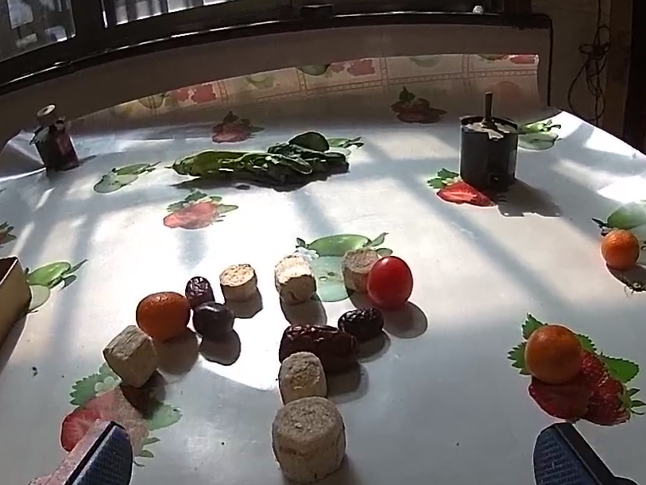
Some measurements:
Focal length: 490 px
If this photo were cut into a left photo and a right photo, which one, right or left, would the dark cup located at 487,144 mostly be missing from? left
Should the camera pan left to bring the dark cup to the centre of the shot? no
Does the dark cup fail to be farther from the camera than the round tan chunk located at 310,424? no
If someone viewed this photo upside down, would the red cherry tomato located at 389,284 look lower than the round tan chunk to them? yes
